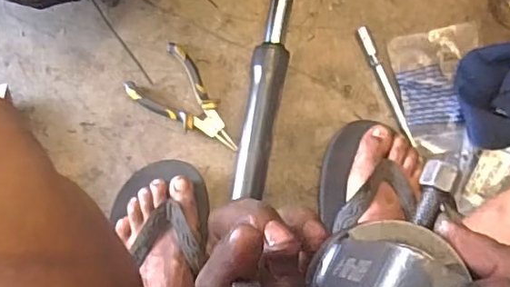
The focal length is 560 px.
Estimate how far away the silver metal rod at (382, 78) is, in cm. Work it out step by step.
Edge pixels: (359, 26), (415, 145)
True span across the view ≈ 15.2 cm
Apparent span = √((415 − 359)² + (145 − 26)²) = 132 px
Depth = focal length × true span / apparent span = 560 × 15.2 / 132 = 64.5 cm
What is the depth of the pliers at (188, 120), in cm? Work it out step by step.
Edge pixels: (124, 83), (236, 150)
True span across the view ≈ 15.1 cm
Apparent span = √((236 − 124)² + (150 − 83)²) = 131 px
Depth = focal length × true span / apparent span = 560 × 15.1 / 131 = 64.5 cm
